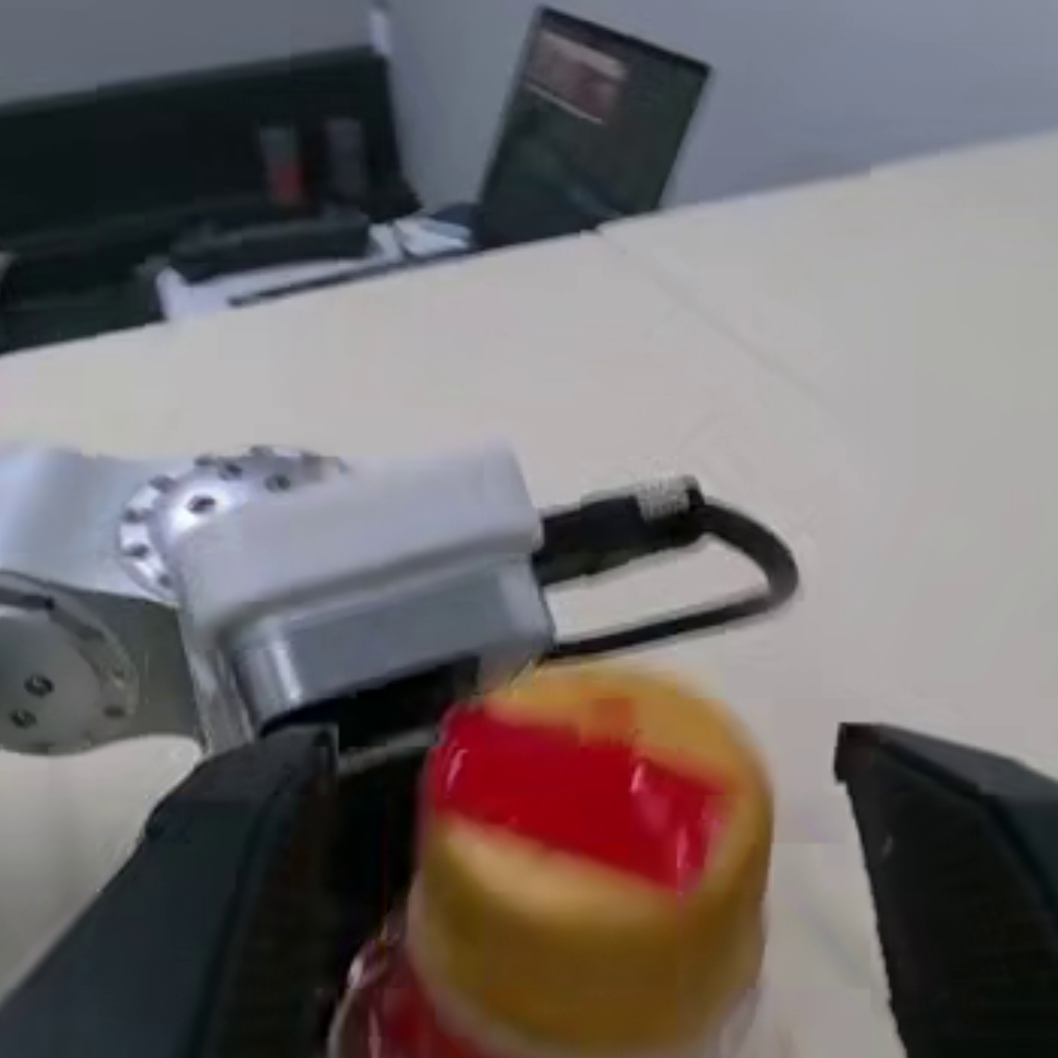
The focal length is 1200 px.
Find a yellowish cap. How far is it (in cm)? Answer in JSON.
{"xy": [587, 908], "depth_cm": 8.8}
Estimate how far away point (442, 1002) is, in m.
0.101
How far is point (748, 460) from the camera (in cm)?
46.9
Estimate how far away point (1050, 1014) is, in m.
0.068
